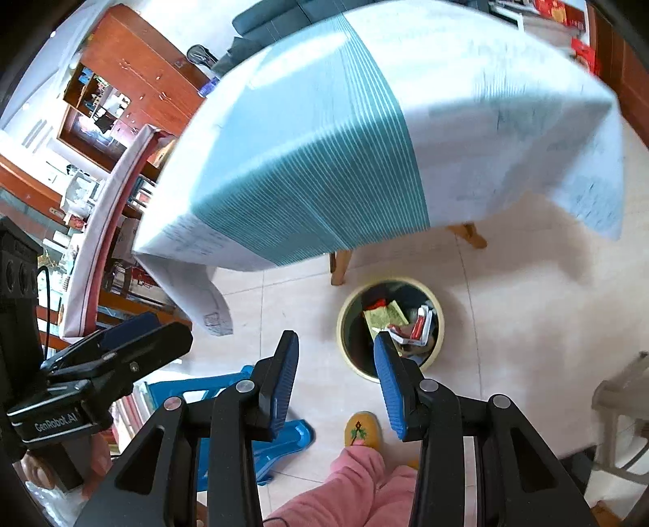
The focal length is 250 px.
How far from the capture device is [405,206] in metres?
0.280

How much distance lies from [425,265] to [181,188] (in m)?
0.714

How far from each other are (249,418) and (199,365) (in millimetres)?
1338

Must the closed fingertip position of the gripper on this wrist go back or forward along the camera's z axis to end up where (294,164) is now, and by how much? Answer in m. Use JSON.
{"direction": "forward", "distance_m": 0.084}

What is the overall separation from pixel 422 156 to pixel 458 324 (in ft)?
1.997

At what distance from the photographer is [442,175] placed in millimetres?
227

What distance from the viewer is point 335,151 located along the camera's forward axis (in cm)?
20.1

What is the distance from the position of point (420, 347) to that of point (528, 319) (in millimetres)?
358

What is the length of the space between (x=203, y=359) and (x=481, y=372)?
1234 millimetres

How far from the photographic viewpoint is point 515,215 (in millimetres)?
672

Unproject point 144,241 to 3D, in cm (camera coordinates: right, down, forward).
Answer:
(-30.3, -5.7, 30.7)

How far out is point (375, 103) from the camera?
0.544ft

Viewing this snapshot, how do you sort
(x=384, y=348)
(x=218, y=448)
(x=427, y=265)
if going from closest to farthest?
(x=218, y=448) < (x=384, y=348) < (x=427, y=265)

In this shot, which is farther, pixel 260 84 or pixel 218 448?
pixel 260 84

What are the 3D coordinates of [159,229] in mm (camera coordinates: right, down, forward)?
(-255, -70, 289)

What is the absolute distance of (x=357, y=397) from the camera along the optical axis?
0.746 m

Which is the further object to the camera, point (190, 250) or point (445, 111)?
point (190, 250)

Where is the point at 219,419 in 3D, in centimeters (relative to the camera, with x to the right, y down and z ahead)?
(-3.2, 3.8, 5.4)

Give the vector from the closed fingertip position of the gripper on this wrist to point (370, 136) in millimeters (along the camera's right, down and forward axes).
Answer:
(27, -155, 56)

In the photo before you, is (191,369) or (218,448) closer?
(218,448)

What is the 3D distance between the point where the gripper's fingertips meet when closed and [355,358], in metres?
0.456

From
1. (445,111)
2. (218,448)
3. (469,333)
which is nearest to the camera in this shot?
(218,448)

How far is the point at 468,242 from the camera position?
26.44 inches

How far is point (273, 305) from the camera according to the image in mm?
1008

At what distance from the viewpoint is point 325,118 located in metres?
0.184

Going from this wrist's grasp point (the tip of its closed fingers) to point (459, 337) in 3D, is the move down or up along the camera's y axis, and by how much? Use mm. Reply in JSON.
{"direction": "down", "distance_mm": 140}

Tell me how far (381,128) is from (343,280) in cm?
72.9
